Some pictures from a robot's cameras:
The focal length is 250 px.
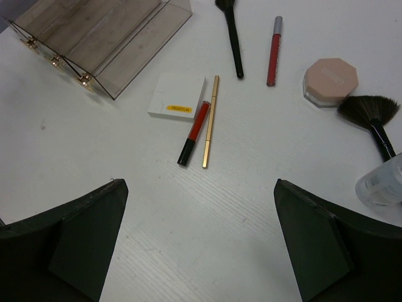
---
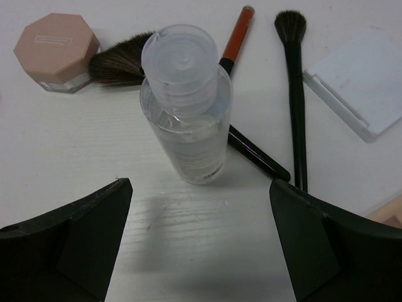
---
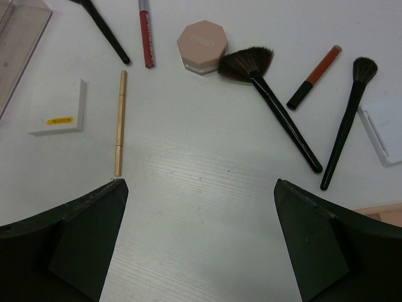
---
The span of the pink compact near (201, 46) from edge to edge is 0.063m.
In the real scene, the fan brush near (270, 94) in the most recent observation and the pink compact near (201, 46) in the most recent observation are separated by 0.108m, point to point.
